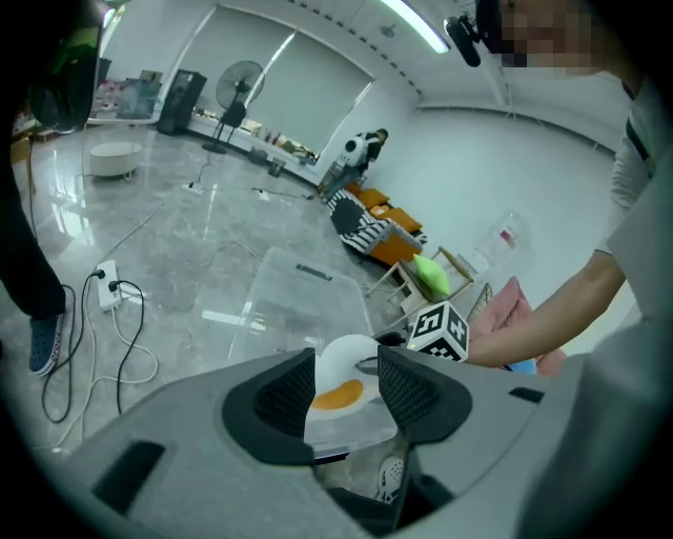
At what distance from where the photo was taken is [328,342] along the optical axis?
2.472 ft

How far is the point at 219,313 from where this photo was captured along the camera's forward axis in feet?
1.762

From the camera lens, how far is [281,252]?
0.587 meters

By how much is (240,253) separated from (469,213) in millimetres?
2065

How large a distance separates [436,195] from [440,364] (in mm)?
2245

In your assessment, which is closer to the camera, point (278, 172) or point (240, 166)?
point (240, 166)

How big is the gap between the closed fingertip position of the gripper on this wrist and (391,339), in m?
0.235

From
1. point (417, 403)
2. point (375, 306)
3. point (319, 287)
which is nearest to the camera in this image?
point (417, 403)

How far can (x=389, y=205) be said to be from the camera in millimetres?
2342

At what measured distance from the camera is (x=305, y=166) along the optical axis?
2.706m

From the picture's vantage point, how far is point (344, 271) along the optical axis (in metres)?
1.373

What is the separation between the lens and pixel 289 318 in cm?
72.6

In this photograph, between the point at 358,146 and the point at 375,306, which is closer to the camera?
the point at 375,306

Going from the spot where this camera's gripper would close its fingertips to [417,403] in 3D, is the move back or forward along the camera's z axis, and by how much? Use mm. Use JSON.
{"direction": "back", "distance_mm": 42}

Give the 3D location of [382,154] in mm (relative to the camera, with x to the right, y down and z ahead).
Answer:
(800, -2369, 2790)

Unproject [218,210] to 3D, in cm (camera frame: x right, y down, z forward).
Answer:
(-89.6, -43.1, 93.2)

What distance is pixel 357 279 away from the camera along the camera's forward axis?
1385 millimetres

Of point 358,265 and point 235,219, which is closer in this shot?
point 235,219

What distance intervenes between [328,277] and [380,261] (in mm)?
1303

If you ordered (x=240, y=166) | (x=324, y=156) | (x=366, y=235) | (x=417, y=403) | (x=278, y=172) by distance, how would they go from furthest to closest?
(x=324, y=156) > (x=278, y=172) > (x=240, y=166) > (x=366, y=235) > (x=417, y=403)

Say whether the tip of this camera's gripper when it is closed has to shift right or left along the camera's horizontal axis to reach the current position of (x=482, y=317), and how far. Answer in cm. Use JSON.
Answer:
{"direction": "right", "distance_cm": 53.4}

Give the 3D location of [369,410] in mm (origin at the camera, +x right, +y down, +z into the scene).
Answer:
(120, 635, 578)

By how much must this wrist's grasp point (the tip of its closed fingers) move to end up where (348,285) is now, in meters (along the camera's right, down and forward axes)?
(0.018, 0.021, 0.627)

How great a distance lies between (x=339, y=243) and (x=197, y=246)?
1.309 metres

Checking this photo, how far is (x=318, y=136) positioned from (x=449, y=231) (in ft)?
9.440

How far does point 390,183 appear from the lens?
2.476 metres

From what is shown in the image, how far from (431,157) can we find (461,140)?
50.2 centimetres
